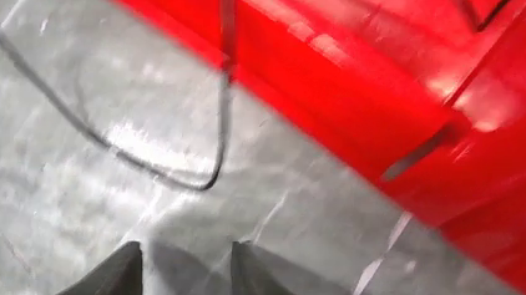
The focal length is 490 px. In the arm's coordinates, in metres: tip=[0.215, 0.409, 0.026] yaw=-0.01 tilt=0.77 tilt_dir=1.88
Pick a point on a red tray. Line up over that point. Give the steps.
Red tray: at (465, 121)
Where the gripper would land: (192, 249)
Error right in the image ≈ 0.067 m
Error up in the image ≈ 0.041 m
Image right, in the arm's axes = (cos(yaw), sin(yaw)) = (cos(-0.01), sin(-0.01)) = (1.000, -0.010)
Image up, in the arm's axes = (-sin(yaw), cos(yaw)) = (0.010, 1.000)
Move = error right × image right + error up × image up = 0.067 × (1.000, -0.010) + 0.041 × (0.010, 1.000) = (0.067, 0.040) m
Goal = tip + move = (0.215, 0.409) + (0.067, 0.040) = (0.282, 0.449) m
Length of the move = √(0.067² + 0.040²) = 0.078 m
Lined up to begin with (within 0.02 m)? 0.078 ≥ 0.02, so no
